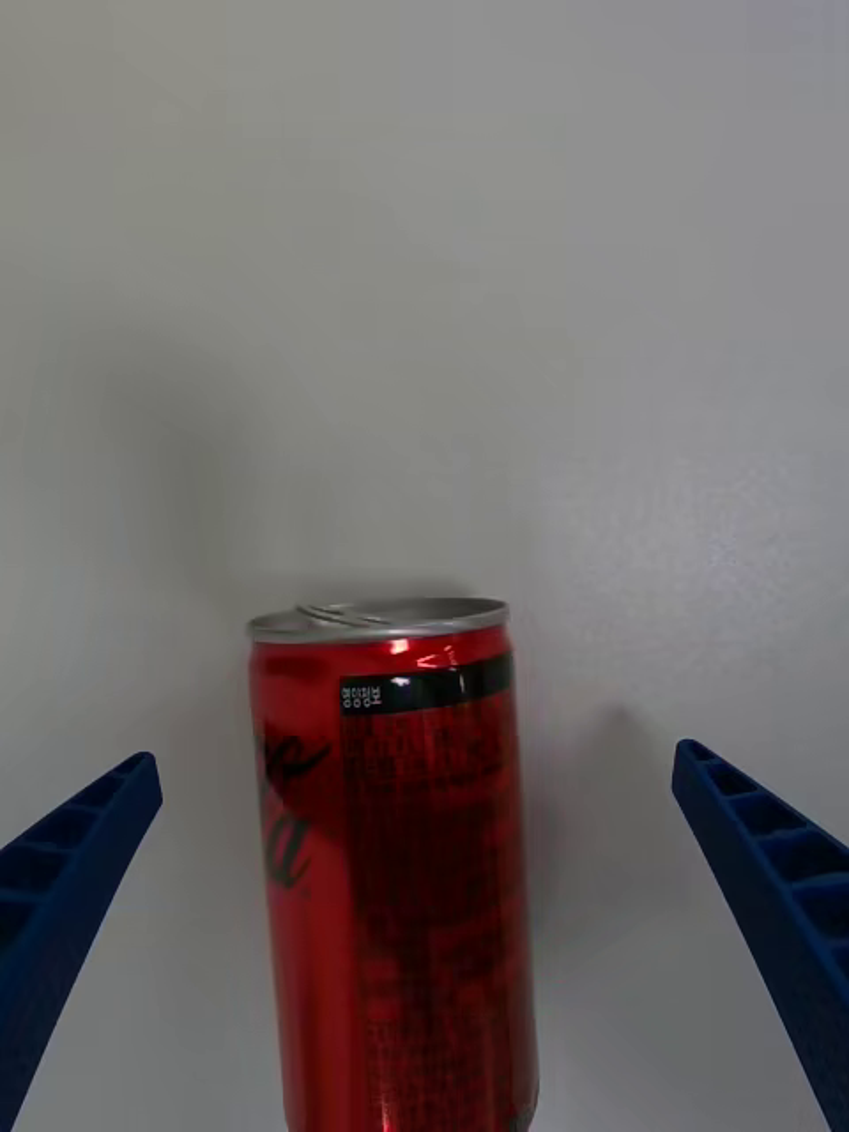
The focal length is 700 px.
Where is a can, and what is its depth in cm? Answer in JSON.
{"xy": [391, 867], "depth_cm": 11.7}
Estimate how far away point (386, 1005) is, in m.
0.118
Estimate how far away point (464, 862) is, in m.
0.120
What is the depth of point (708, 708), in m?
0.156
